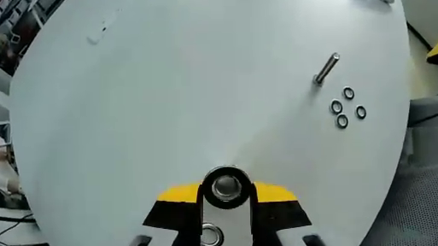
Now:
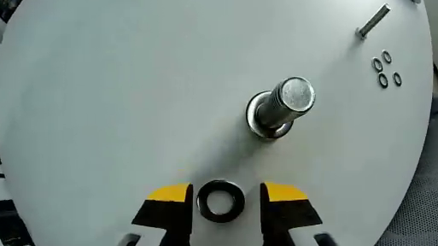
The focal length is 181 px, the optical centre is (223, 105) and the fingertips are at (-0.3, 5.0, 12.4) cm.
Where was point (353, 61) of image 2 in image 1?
[311, 108]
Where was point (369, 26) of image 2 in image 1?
[323, 74]
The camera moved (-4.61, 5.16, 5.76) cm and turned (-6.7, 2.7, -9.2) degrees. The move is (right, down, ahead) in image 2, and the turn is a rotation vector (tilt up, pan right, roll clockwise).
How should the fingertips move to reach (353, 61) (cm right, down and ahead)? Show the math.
In image 1: (311, 108)
Lens distortion: too large to triangulate
Depth by eye ≈ 15.6 cm
Right of the camera ≈ 14.2 cm
Down from the camera ≈ -4.8 cm
From the fingertips = (right, down, depth) − fingertips = (14.2, -4.8, 15.6) − (-0.3, 5.0, 12.4) = (14.5, -9.8, 3.2) cm
Between the fingers? no
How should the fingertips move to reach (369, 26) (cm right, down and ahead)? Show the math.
In image 1: (323, 74)
Lens distortion: too large to triangulate
Depth by eye ≈ 14.2 cm
Right of the camera ≈ 16.7 cm
Down from the camera ≈ -9.1 cm
From the fingertips = (right, down, depth) − fingertips = (16.7, -9.1, 14.2) − (-0.3, 5.0, 12.4) = (17.0, -14.1, 1.8) cm
Between the fingers? no
